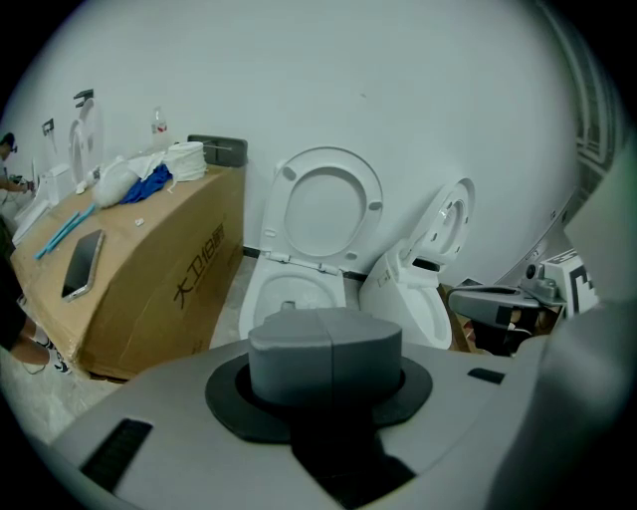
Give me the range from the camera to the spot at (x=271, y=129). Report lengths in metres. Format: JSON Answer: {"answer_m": 0.488}
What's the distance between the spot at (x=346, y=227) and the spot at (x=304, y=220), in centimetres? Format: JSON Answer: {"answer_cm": 14.2}
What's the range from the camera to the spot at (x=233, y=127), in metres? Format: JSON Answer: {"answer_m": 0.459}
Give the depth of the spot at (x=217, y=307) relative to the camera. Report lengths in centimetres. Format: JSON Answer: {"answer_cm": 63.8}
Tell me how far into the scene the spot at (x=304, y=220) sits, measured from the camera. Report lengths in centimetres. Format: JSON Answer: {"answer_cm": 46.8}
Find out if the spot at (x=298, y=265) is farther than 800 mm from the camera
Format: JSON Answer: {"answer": false}
